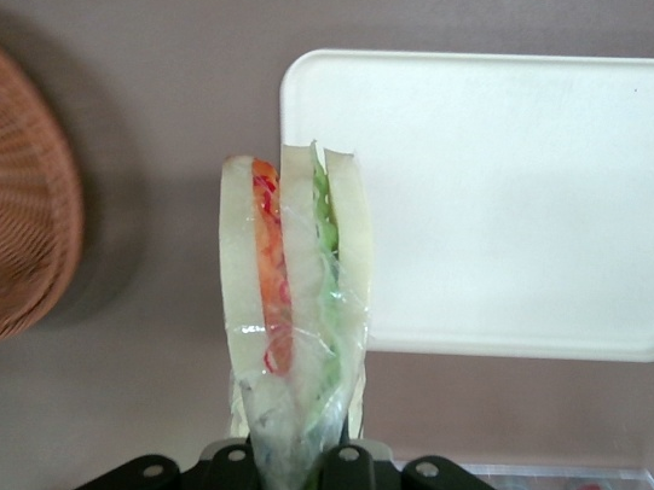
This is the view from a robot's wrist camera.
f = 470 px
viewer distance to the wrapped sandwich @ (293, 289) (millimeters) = 144
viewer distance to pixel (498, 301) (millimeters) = 433
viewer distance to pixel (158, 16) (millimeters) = 381
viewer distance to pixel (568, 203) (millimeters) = 399
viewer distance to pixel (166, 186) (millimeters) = 425
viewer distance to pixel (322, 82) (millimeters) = 384
